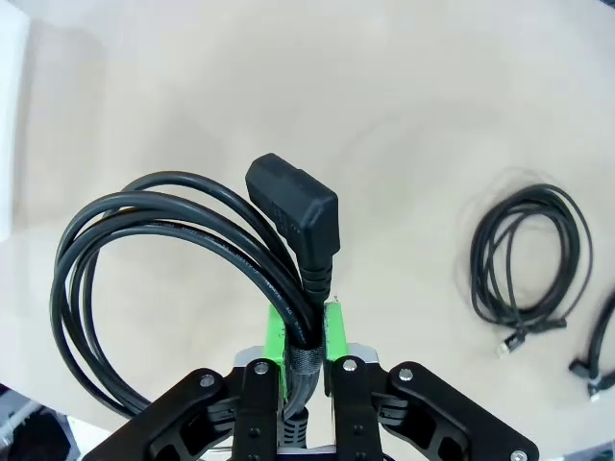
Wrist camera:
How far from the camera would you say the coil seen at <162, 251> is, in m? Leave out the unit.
0.311
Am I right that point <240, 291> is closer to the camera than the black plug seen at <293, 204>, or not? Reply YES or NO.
NO
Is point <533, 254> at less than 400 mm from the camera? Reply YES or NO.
YES
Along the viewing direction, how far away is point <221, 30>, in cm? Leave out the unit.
26.9
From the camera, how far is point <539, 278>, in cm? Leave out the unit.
29.0
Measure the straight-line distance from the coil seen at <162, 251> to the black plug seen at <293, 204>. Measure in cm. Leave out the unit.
24.1
